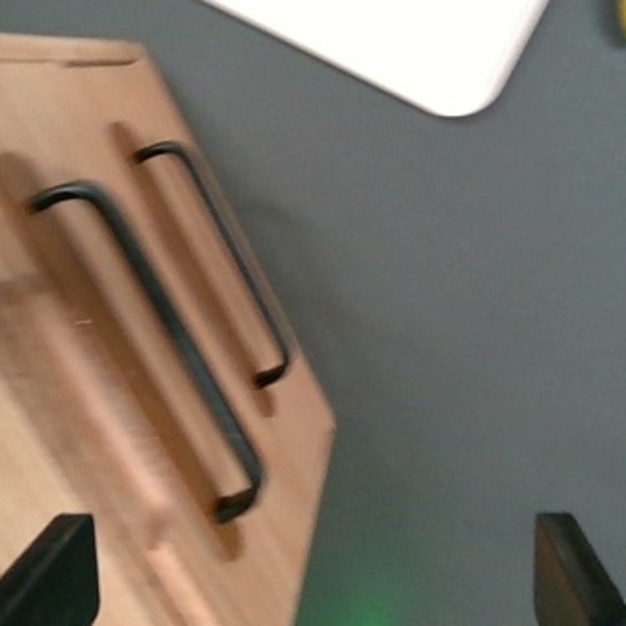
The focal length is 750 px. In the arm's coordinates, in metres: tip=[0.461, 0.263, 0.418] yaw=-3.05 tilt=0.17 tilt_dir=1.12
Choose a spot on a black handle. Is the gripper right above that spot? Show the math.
Black handle: at (232, 507)
Where the gripper would land: (395, 184)
Error right in the picture ≈ -0.063 m
Error up in the picture ≈ -0.103 m
Picture right, in the arm's axes = (cos(yaw), sin(yaw)) = (cos(-3.05), sin(-3.05)) = (-0.996, -0.091)
Picture up, in the arm's axes = (-sin(yaw), cos(yaw)) = (0.091, -0.996)
Move = error right × picture right + error up × picture up = -0.063 × (-0.996, -0.091) + (-0.103) × (0.091, -0.996) = (0.053, 0.108) m
Goal = tip + move = (0.461, 0.263) + (0.053, 0.108) = (0.514, 0.371) m
Length of the move = √(0.053² + 0.108²) = 0.120 m
Lined up (within 0.02 m)? 0.120 ≥ 0.02, so no
